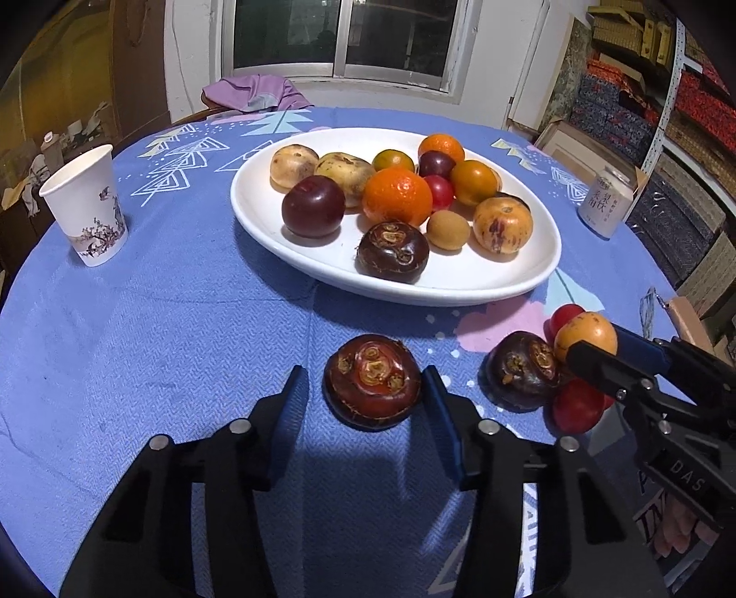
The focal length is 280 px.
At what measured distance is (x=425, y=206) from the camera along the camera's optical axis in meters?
0.168

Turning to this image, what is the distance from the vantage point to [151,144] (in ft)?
1.035

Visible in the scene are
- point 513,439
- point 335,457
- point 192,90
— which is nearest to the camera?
point 513,439

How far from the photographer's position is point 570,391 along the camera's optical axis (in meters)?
0.112

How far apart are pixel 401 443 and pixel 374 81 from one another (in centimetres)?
142.0

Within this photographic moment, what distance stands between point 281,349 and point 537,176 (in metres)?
0.459

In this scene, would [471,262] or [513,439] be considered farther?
[471,262]

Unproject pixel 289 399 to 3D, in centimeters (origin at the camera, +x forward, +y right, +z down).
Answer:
(9.4, -2.7, 3.4)

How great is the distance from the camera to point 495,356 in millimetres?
128

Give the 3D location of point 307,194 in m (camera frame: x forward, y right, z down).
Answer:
(0.152, -0.032, -0.063)

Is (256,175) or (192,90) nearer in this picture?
(256,175)

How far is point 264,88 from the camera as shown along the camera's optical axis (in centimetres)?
72.7

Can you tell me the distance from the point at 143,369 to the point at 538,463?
0.176 meters

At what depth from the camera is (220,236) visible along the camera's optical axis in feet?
0.605

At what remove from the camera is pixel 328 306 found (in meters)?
0.154

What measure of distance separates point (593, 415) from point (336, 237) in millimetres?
185

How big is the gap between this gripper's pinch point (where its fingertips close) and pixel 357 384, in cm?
2.4

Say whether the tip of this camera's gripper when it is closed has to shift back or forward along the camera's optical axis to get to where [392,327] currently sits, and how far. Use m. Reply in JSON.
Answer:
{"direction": "forward", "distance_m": 0.020}

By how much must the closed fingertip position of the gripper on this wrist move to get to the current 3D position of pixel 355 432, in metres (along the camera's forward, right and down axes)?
(-0.017, -0.003, 0.021)

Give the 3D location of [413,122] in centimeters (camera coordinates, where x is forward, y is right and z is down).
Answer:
(41.6, 8.7, -31.6)

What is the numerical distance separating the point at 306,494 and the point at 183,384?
0.077 m

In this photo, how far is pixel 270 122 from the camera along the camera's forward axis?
0.361 metres

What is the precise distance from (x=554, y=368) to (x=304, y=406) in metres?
0.125

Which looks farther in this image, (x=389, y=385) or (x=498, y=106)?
(x=498, y=106)

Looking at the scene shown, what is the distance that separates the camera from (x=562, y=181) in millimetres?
382

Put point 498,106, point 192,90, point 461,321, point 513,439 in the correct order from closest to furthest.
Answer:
point 513,439
point 461,321
point 192,90
point 498,106

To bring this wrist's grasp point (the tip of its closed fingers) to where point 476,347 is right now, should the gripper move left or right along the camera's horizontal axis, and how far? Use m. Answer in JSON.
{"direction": "right", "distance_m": 0.063}
